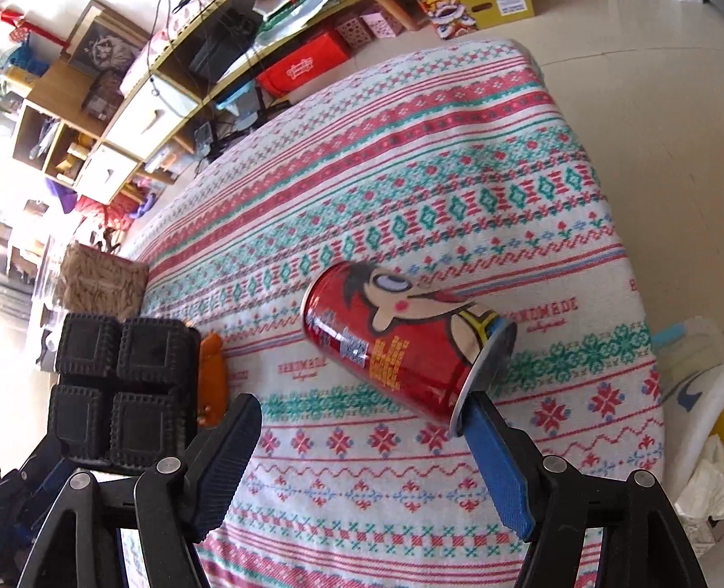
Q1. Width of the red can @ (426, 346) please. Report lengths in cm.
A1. 4.6 centimetres.

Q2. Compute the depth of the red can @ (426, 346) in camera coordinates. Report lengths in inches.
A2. 4.7 inches.

